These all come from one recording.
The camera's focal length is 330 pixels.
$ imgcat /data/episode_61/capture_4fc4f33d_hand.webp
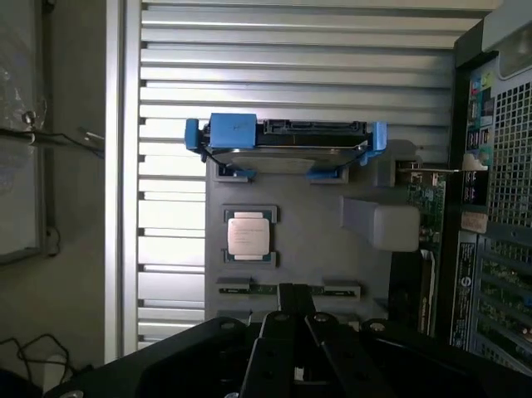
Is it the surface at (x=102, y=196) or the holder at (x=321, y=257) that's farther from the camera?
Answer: The surface at (x=102, y=196).
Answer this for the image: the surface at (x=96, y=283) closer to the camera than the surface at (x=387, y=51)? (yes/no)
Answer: No.
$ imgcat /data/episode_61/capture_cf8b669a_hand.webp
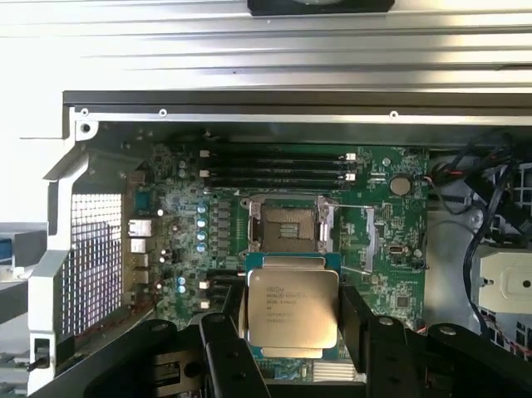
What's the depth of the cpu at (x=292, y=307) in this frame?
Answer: 0.142 m.
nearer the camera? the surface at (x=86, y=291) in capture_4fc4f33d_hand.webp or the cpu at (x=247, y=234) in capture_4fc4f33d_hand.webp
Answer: The cpu at (x=247, y=234) in capture_4fc4f33d_hand.webp.
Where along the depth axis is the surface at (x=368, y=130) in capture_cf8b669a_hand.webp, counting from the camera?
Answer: 0.234 m.
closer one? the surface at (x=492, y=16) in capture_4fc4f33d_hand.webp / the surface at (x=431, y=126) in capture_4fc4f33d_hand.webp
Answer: The surface at (x=492, y=16) in capture_4fc4f33d_hand.webp.
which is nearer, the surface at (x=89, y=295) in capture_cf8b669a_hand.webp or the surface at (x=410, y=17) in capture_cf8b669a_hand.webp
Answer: The surface at (x=89, y=295) in capture_cf8b669a_hand.webp.
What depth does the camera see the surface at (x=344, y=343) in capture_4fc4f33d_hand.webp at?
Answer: 0.091 m.
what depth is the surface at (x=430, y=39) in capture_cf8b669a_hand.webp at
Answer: 0.352 m.
